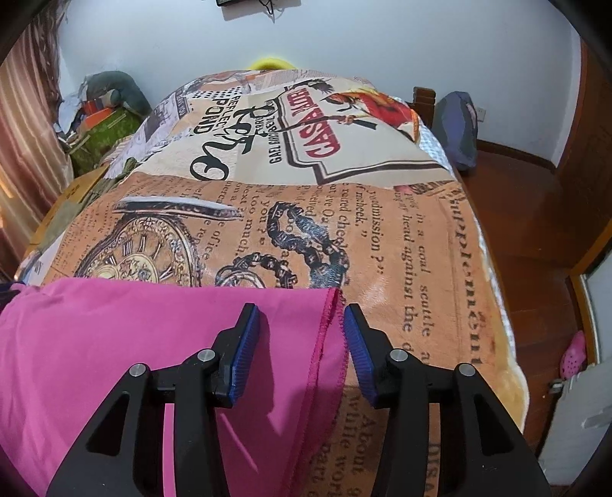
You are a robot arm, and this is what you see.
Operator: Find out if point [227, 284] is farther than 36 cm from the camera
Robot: No
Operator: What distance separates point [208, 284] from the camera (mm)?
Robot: 147
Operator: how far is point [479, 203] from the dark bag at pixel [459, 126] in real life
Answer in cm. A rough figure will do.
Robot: 40
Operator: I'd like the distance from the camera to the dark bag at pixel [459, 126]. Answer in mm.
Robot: 848
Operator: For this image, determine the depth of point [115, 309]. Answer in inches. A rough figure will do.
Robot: 5
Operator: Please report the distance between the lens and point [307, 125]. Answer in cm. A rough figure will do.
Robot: 27
